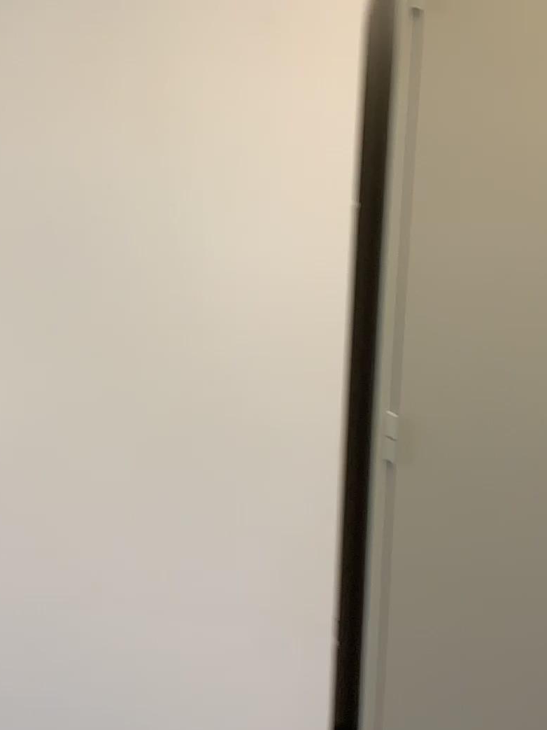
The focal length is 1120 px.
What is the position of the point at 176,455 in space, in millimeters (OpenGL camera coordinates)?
(-184, -171, -2116)

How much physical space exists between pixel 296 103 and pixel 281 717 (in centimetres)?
118

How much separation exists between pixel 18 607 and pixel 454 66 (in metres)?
1.31

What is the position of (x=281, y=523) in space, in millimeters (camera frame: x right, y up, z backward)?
(13, -299, -2137)

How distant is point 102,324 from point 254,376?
299mm

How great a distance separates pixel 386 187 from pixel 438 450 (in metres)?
0.48

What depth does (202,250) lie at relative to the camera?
2.02 metres

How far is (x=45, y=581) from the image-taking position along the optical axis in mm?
2191

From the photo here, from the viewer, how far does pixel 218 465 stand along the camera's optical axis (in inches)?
83.4

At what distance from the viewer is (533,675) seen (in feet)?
7.10

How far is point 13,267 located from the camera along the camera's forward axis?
2.05 m

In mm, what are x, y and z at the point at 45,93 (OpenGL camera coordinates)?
(-410, 488, -1971)

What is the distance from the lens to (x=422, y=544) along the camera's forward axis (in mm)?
2111

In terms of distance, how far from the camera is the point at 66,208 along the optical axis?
6.62 feet

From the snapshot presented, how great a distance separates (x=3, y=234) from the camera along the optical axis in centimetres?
204

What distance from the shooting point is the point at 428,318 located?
2017mm
